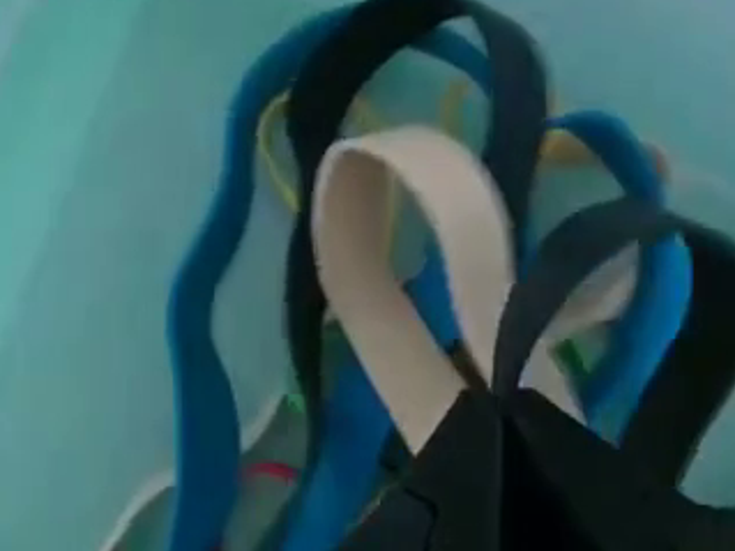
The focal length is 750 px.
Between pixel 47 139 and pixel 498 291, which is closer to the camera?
pixel 498 291

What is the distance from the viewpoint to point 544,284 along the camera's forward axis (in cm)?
11.9

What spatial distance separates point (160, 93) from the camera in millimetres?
183

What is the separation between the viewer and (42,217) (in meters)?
0.179

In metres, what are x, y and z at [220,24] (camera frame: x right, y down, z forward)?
(-0.035, -0.061, 0.185)

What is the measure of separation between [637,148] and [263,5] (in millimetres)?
96

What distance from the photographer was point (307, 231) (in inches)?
6.54

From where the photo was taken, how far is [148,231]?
0.180 meters

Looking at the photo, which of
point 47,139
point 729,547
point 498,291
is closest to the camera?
point 729,547

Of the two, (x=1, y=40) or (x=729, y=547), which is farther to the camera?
(x=1, y=40)

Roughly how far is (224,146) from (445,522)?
0.134 metres

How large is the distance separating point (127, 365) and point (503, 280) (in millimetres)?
96

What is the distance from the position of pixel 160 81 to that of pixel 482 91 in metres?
0.078

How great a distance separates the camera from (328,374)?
0.535 ft

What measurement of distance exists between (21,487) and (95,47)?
0.104m

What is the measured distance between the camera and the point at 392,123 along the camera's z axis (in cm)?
18.3

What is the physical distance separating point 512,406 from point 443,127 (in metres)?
0.102

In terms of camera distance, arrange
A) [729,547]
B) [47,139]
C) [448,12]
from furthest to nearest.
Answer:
[47,139]
[448,12]
[729,547]

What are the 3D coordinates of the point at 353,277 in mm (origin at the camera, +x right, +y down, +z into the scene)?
(-2, 1, 149)

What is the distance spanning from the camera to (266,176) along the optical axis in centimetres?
18.2

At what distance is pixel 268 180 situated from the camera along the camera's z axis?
0.596 feet

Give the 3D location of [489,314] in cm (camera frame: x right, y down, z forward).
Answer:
(2.1, 0.7, 12.4)
